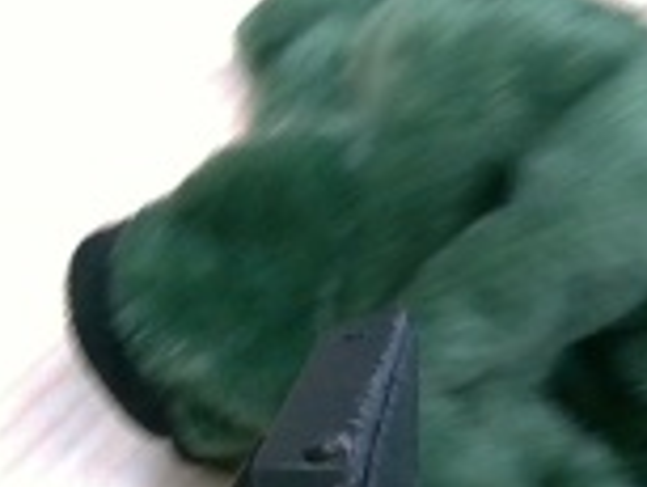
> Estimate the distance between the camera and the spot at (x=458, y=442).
12 cm
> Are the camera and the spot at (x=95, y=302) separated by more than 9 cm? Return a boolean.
true
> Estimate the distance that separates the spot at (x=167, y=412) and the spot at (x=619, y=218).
9 cm
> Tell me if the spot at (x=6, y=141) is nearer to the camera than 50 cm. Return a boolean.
true
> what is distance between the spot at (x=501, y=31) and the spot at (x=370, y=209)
4 cm
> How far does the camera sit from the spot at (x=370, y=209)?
15 cm
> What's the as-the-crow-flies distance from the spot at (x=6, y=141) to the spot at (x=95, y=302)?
8 cm
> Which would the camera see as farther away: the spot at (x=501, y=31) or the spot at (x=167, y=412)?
the spot at (x=167, y=412)
